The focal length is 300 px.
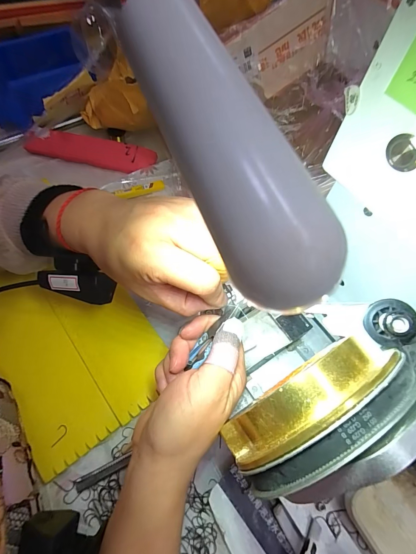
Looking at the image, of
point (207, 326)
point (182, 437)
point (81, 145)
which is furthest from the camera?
point (81, 145)

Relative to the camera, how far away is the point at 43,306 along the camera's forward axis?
0.35 meters

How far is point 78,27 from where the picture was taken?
0.53 meters

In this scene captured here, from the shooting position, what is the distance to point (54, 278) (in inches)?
11.00

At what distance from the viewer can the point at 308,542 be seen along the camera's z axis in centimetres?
25.9

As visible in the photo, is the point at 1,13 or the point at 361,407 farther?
the point at 1,13

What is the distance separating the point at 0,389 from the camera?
0.902 ft

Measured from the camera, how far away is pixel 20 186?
11.12 inches

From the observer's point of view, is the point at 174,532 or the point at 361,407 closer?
the point at 361,407

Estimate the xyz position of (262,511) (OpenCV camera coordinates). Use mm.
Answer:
(50, 218, 280)

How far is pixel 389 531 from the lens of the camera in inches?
10.06

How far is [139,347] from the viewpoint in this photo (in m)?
0.33

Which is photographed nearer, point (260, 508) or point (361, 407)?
point (361, 407)

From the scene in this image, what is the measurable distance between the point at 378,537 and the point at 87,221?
1.140ft

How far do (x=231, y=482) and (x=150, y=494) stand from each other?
0.13m

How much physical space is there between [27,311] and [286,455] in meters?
0.33

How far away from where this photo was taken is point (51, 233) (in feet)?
0.79

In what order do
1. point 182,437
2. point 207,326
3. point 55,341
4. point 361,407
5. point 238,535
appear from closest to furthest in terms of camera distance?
point 361,407 < point 182,437 < point 207,326 < point 238,535 < point 55,341

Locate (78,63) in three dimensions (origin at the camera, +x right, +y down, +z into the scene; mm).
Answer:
(-198, -328, 462)

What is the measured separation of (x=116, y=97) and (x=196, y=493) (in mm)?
489

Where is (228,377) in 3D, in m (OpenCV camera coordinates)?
(0.014, 0.066, 0.199)

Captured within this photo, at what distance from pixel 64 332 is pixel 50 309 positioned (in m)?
0.04

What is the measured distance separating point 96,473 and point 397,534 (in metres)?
0.27
